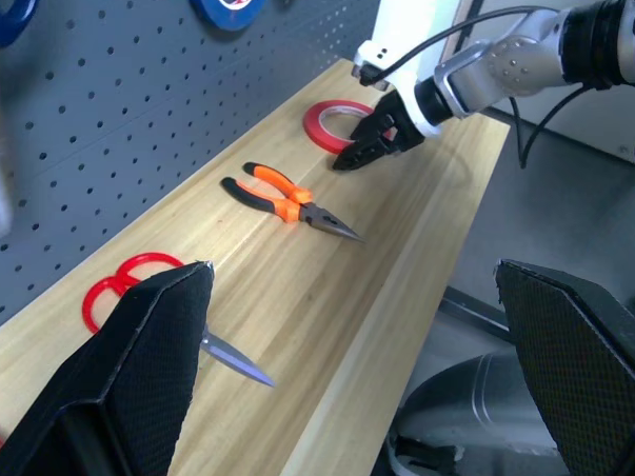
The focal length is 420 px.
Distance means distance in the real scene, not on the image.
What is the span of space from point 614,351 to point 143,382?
0.075 meters

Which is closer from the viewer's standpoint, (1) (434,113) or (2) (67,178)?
(2) (67,178)

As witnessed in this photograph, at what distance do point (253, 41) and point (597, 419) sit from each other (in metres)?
0.441

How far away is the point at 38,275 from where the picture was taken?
0.311 m

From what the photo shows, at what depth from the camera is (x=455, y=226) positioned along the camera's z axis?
0.435 metres

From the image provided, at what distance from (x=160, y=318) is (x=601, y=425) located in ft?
0.249

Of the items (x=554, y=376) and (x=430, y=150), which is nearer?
(x=554, y=376)

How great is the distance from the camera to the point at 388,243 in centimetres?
40.7

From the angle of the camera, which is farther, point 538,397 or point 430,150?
point 430,150

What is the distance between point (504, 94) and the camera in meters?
0.379

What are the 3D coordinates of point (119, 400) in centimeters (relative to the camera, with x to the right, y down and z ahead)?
(-2.9, 2.4, 6.0)

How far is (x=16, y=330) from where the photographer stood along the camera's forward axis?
0.295 meters

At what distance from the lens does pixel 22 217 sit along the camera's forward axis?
11.06 inches

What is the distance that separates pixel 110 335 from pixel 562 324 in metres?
0.080

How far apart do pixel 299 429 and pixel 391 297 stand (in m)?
0.139

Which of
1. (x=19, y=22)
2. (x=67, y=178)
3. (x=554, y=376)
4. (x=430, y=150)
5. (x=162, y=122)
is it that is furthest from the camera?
(x=430, y=150)

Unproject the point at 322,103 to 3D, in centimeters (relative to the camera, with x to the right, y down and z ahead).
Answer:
(0.6, -17.7, 54.4)

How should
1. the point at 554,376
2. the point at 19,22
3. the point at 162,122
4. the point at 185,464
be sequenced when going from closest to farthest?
the point at 554,376, the point at 19,22, the point at 185,464, the point at 162,122

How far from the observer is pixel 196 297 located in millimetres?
92

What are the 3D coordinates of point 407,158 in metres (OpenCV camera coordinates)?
(0.109, -0.098, 0.506)

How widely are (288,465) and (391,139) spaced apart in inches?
12.79

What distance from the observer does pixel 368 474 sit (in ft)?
0.885

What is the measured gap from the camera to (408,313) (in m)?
0.356
